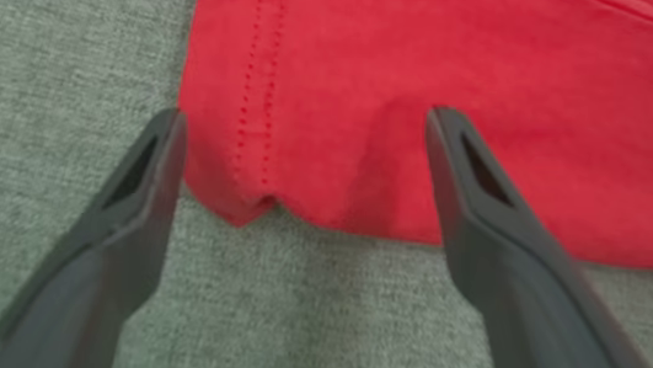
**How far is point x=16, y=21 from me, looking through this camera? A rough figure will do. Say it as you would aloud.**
one hundred ten millimetres

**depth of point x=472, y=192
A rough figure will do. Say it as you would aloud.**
eighty-seven millimetres

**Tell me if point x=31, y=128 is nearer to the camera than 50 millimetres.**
no

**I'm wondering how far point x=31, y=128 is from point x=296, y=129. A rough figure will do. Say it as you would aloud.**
forty-nine millimetres

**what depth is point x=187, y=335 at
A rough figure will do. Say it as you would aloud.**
one hundred nine millimetres

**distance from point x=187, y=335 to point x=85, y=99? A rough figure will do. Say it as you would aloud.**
forty-eight millimetres

